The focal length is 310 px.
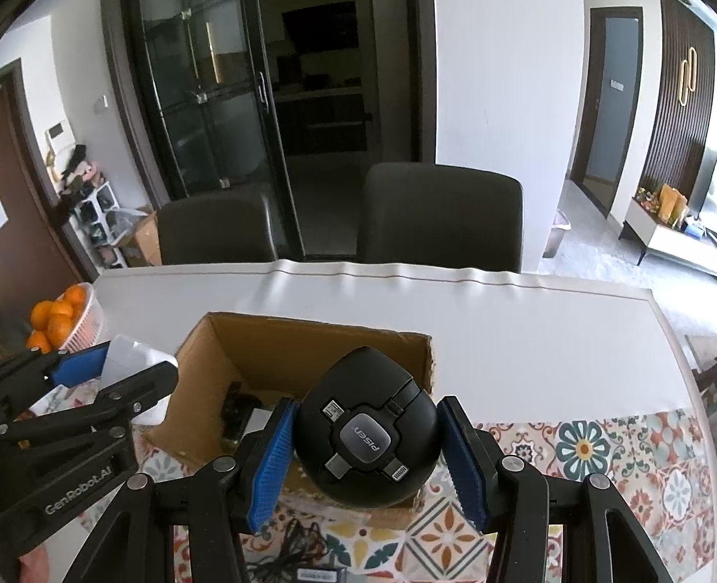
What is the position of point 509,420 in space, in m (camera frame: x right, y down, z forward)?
(0.190, 0.158, 0.331)

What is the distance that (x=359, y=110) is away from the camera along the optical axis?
2.736 metres

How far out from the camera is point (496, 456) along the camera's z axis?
72mm

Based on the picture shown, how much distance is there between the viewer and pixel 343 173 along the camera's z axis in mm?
2764

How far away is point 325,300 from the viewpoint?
1.696ft

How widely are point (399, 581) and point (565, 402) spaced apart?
1.014 ft

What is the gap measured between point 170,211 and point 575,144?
3.682 meters

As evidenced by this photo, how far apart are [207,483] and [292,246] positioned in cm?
176.9

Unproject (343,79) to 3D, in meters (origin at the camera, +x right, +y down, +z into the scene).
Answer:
(-0.163, -2.175, 2.645)

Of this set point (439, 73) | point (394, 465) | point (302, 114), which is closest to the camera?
point (394, 465)

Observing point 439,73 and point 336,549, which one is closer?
point 336,549

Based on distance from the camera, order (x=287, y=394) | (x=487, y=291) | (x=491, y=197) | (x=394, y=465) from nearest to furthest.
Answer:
(x=394, y=465) → (x=287, y=394) → (x=487, y=291) → (x=491, y=197)

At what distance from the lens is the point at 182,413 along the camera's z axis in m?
0.254

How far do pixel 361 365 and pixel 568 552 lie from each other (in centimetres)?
9.1

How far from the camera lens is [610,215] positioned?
204.2 cm

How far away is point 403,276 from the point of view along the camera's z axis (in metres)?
0.542

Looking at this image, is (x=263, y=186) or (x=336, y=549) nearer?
(x=336, y=549)

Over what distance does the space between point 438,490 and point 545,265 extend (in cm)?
178.5

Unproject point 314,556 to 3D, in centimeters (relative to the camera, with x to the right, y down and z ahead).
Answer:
(-4.9, 27.0, 23.2)

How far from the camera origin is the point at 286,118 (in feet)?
9.315

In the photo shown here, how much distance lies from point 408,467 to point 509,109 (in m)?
1.323

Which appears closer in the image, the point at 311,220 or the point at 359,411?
the point at 359,411

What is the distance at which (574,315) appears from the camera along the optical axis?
17.41 inches
